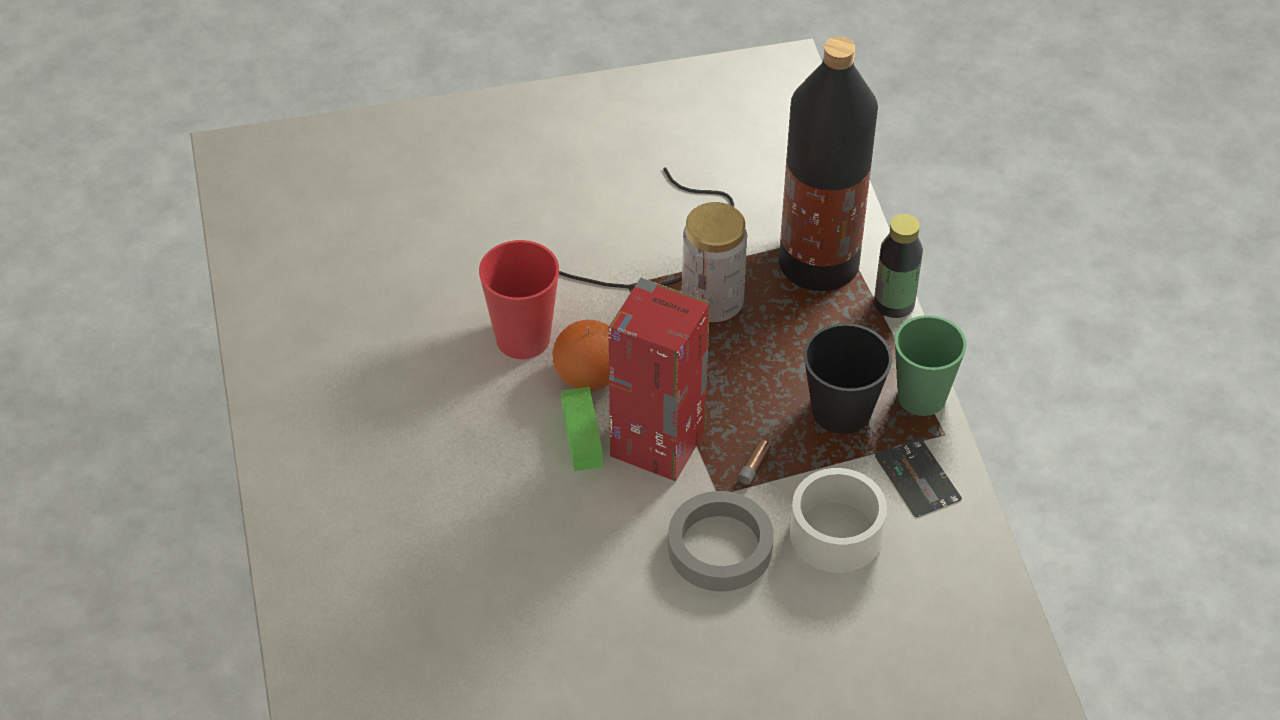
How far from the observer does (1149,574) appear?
9.927 feet

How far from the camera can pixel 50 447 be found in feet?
10.364

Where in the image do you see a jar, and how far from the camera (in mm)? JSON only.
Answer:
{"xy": [715, 258], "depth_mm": 2284}

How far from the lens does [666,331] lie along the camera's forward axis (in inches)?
82.44

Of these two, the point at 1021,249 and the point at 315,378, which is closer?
the point at 315,378

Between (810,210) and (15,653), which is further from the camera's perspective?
(15,653)

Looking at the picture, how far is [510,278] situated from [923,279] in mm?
1184

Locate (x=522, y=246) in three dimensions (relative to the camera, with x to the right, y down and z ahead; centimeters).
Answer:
(-12.1, -11.7, 229.8)

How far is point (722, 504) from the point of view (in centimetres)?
219.2

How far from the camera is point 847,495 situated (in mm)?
2204

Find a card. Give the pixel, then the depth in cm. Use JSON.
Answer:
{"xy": [918, 477], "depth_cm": 223.6}

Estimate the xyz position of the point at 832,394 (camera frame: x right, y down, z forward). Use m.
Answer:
(0.191, 0.034, 2.211)

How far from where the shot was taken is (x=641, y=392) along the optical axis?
84.62 inches

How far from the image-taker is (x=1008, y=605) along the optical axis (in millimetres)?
2141

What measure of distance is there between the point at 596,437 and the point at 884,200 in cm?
134.8

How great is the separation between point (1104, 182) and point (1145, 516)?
0.643 meters

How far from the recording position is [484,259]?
7.476ft

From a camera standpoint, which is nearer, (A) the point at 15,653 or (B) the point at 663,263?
(B) the point at 663,263

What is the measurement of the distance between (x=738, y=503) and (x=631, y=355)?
193 mm
